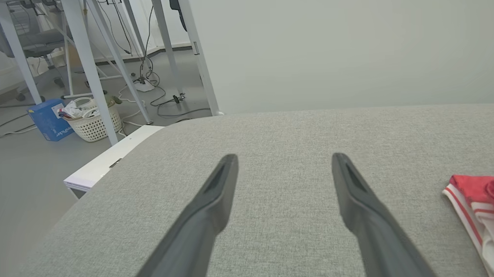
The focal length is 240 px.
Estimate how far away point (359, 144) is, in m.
0.318
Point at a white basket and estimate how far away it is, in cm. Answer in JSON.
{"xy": [88, 127], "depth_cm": 123.1}
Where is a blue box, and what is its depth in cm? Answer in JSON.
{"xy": [53, 127], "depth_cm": 133.0}
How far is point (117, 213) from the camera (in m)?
0.281
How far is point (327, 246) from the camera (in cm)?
20.5
